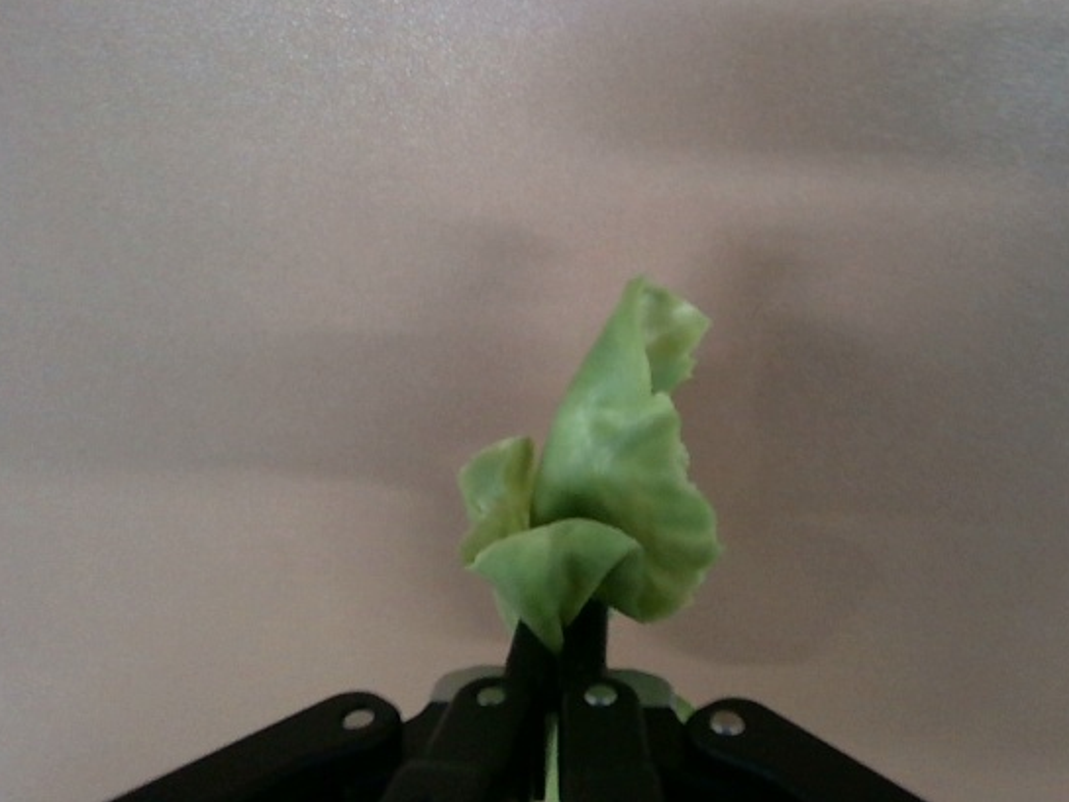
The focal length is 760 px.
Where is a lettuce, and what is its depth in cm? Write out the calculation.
Location: (603, 520)
Opposite edges: (553, 420), (711, 561)
Size in the image = sqrt((711 - 553)^2 + (561 - 420)^2) = 212 px
True size ≈ 3.8 cm
Depth = focal length * true size / size in the image = 760 * 3.8 / 212 = 13.6 cm
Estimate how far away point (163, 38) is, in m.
0.191
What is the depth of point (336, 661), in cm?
26.6
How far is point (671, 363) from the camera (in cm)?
13.6
